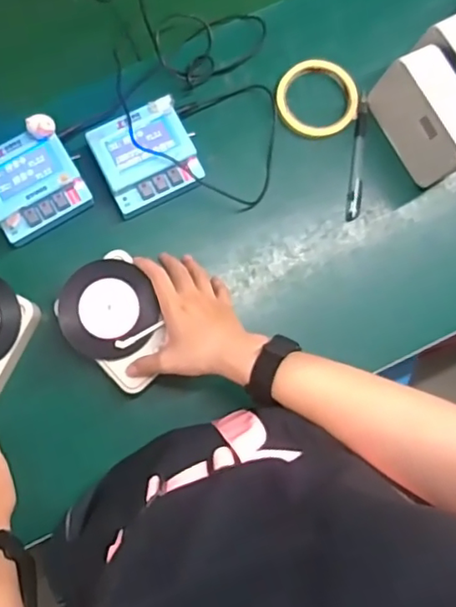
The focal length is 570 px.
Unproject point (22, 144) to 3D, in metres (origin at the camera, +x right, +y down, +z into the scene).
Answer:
(-0.221, -0.171, 0.579)

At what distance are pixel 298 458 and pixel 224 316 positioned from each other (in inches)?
7.17

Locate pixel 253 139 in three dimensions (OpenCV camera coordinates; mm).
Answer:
(28, -190, 649)

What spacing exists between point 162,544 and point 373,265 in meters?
0.42

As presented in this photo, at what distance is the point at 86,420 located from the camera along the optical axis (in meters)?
0.62

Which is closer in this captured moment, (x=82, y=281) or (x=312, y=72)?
(x=82, y=281)

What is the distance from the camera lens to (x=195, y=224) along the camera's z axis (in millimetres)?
632

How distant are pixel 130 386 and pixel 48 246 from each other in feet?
0.60

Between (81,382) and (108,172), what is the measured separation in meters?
0.23

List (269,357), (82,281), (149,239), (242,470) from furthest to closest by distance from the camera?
(149,239) → (82,281) → (269,357) → (242,470)

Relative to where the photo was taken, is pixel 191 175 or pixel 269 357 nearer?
pixel 269 357

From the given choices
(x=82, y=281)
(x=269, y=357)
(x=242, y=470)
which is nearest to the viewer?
(x=242, y=470)

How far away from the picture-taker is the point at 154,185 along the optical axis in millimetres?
600

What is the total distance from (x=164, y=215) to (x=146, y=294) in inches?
4.18

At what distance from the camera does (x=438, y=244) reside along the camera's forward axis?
2.224 ft

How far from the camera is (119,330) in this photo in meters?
0.56

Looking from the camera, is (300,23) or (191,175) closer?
(191,175)

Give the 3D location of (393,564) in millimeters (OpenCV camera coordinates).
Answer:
(68, 109, 258)

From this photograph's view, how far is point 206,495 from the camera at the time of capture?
0.39 meters

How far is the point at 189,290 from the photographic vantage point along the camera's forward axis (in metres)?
0.57

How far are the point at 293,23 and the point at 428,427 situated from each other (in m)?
0.50

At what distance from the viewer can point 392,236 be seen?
665 millimetres

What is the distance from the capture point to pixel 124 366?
1.848 feet
